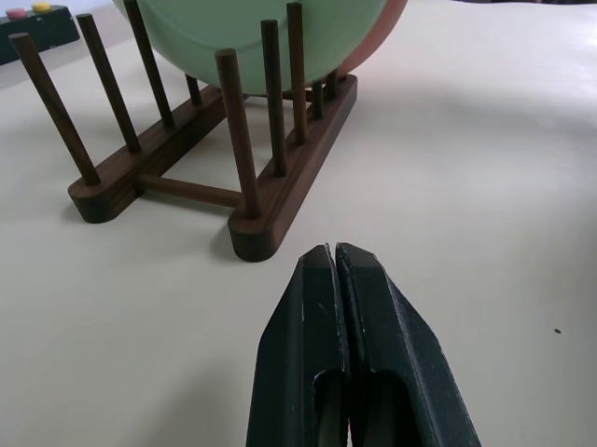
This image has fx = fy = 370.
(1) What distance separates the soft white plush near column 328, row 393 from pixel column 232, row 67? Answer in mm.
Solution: no soft white plush visible
(2) Pixel column 495, row 168: more than 500 mm from the lens or not?
Solution: no
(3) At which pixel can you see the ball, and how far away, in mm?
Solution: no ball visible
